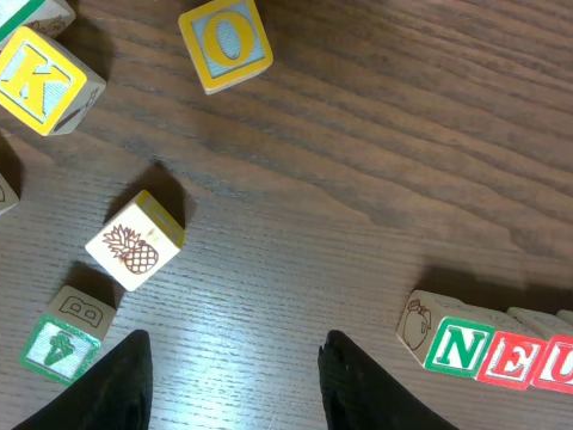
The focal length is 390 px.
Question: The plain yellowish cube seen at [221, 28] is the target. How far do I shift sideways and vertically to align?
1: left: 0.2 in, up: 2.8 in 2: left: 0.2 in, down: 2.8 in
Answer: 1

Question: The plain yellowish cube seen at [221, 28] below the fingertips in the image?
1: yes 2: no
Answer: 2

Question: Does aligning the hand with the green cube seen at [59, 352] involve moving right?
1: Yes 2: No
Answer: 2

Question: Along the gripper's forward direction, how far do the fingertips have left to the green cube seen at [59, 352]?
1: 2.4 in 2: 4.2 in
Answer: 1

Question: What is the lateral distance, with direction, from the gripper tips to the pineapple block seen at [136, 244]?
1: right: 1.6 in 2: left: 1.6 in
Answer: 2

